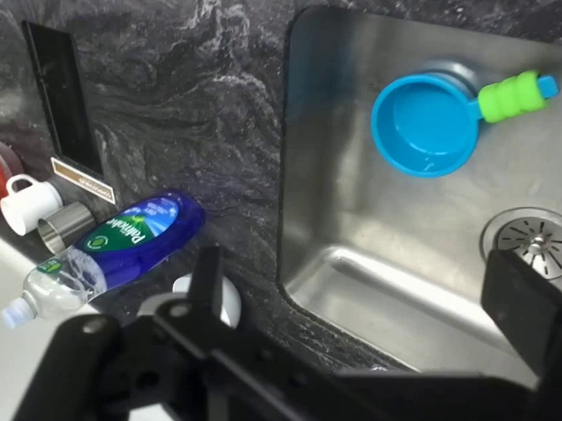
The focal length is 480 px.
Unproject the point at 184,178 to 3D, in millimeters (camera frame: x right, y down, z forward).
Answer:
(-134, -44, 667)

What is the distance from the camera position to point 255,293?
702mm

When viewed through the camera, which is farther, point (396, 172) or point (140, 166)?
point (140, 166)

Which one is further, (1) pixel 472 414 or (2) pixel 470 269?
(2) pixel 470 269

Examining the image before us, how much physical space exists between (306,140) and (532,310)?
1.494ft

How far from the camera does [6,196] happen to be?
0.970m

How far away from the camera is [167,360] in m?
0.113

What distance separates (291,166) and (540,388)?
50.0 centimetres

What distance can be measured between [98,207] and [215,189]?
0.333 meters

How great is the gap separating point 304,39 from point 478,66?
18.3 cm

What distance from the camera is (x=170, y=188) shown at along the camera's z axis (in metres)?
0.697

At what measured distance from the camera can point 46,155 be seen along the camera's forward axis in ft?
2.922

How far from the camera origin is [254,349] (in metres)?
0.093

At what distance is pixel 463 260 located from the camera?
2.085 feet

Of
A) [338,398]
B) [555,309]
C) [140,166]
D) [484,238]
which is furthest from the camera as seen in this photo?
[140,166]

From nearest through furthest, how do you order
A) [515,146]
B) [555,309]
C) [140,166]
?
[555,309]
[515,146]
[140,166]

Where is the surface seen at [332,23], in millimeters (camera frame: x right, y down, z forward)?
(54, -196, 507)

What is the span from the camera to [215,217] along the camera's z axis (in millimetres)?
666

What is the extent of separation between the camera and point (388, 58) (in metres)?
0.545

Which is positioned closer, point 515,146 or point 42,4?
point 515,146

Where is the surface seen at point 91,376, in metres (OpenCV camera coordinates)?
(-0.036, 0.032, 0.091)

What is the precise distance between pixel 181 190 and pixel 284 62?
275 millimetres

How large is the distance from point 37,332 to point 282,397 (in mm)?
837
